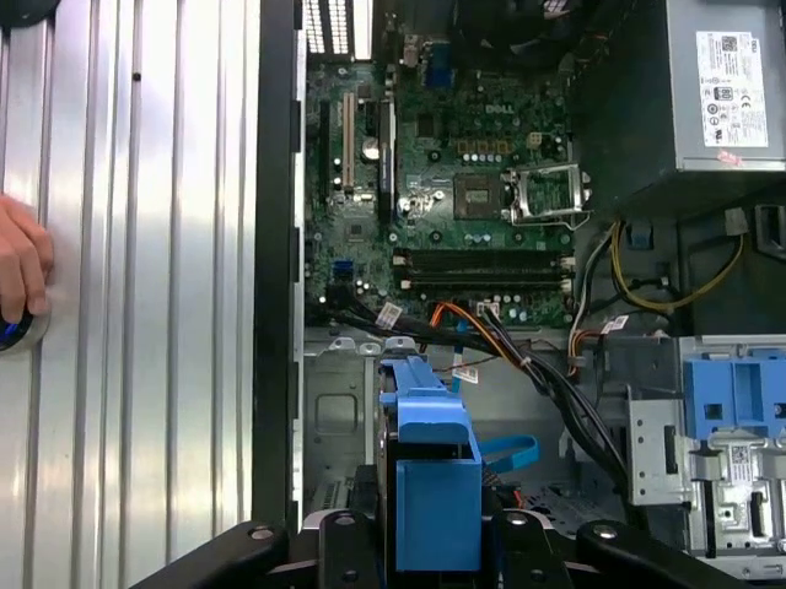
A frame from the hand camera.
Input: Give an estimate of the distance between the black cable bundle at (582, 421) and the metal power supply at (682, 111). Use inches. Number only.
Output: 8.4
